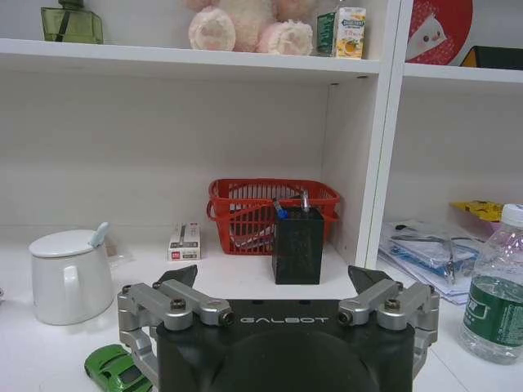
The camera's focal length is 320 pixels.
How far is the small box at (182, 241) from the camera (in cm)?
59.7
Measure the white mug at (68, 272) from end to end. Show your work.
True size ≈ 11.6 cm
Endpoints: (62, 232), (77, 322)
Size in the image = √((77 − 62)² + (322 − 232)²) = 91 px
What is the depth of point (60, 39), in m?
0.59
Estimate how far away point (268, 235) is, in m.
0.60
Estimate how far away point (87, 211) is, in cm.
71.6
